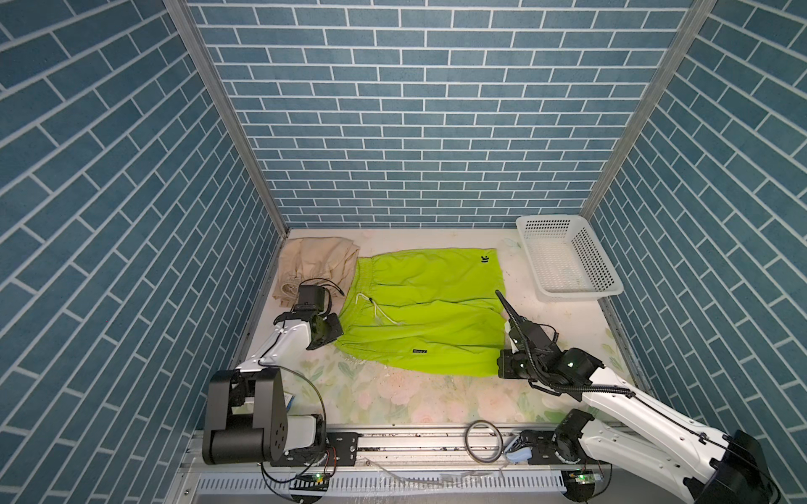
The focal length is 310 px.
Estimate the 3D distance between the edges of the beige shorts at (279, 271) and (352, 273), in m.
0.255
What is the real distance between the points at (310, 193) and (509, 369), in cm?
90.3
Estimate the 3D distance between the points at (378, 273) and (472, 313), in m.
0.349
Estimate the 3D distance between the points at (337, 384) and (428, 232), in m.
0.653
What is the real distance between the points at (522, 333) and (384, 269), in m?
0.584
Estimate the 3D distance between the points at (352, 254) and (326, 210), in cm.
22.8
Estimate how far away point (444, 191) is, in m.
1.150
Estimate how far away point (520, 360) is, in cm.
69.0
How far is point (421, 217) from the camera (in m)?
1.248
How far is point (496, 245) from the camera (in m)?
1.201
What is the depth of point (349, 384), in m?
0.859
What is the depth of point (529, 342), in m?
0.616
